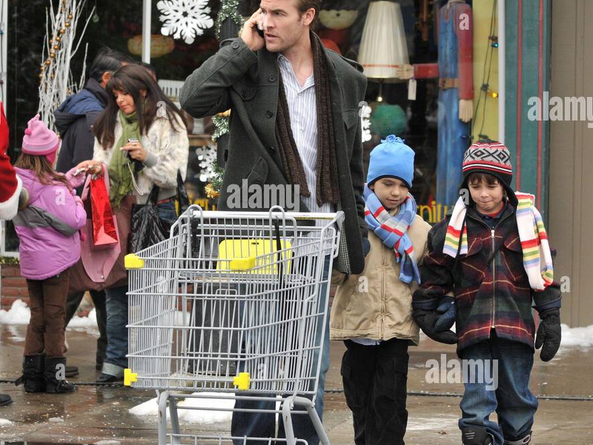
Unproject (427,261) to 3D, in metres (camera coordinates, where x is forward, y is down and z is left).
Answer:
(11.90, 0.18, -0.61)

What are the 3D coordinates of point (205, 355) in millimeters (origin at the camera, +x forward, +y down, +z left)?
(10089, 525, 358)

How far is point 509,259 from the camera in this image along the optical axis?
11.8m

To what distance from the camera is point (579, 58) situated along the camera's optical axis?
71.7 ft

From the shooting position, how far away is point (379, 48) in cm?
2317

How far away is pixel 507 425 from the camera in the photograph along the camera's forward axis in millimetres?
11957

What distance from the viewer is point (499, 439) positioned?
12019mm

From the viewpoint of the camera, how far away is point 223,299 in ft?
32.5

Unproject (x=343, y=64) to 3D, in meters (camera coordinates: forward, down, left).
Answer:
(11.71, -0.72, -0.22)

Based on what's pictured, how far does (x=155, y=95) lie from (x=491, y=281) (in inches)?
270

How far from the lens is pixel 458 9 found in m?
22.9

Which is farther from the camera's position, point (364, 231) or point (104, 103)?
point (104, 103)

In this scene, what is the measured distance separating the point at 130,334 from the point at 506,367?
2.41 m

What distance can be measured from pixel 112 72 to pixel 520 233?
8133 mm

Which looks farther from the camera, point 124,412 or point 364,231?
point 124,412

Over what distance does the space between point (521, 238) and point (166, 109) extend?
22.9 ft

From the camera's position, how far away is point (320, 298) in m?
10.5

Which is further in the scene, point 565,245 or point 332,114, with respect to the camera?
point 565,245

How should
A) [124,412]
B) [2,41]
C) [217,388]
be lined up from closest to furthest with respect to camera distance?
[217,388] < [124,412] < [2,41]

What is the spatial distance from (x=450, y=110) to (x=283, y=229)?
13119 mm

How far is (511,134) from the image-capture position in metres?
21.8

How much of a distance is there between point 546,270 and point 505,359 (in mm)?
452

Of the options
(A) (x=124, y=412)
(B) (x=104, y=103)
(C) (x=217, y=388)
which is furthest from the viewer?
(B) (x=104, y=103)
